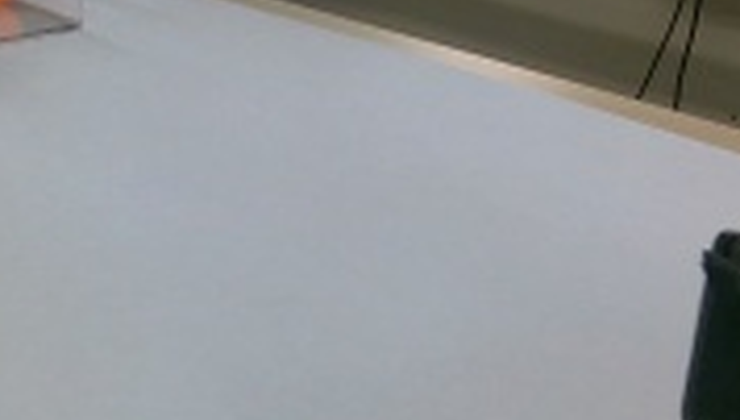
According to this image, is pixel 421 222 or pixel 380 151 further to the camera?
pixel 380 151

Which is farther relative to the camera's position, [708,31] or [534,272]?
[708,31]

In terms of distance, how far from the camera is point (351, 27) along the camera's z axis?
0.615 metres

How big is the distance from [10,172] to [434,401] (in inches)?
7.20

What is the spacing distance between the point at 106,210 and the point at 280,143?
9.5 cm

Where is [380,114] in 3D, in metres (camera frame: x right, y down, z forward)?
(0.003, -0.044, 0.429)

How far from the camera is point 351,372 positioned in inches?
9.80

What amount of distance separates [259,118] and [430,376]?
0.186 m

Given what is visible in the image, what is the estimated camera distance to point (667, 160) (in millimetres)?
419

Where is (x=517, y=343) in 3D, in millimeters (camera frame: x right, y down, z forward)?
(41, 39, 275)

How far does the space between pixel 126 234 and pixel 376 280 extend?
0.084 metres

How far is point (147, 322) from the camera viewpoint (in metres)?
0.254

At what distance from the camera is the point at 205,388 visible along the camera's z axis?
0.232 m

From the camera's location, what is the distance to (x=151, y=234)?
11.81 inches

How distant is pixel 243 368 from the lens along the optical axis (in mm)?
243

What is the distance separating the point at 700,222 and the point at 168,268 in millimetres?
205

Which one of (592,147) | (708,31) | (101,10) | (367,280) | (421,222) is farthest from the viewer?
(708,31)

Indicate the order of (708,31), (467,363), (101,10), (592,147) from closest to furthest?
1. (467,363)
2. (592,147)
3. (101,10)
4. (708,31)

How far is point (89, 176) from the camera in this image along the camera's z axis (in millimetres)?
331

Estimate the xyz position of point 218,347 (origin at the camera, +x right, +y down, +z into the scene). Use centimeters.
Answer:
(-4.3, 3.8, 24.9)

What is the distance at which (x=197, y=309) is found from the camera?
0.865 feet

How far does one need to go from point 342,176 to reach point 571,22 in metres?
1.349
